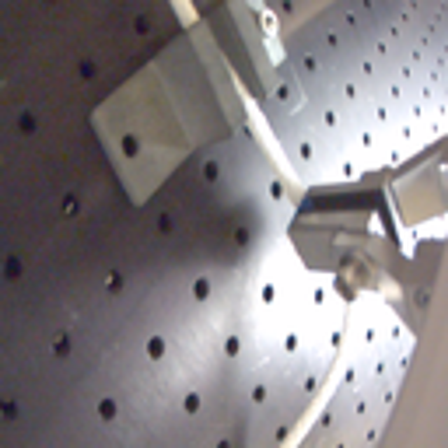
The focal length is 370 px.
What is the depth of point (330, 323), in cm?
18.6
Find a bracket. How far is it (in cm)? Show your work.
Pixel: (176, 106)
Edge pixels: (108, 160), (268, 35)
Apparent size = sqrt((268 - 108)**2 + (160 - 35)**2) = 203 px
Actual size ~ 6.3 cm
Distance = focal length * actual size / apparent size = 370 * 6.3 / 203 = 11.5 cm
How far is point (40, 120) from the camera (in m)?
0.10
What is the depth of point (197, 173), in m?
0.14
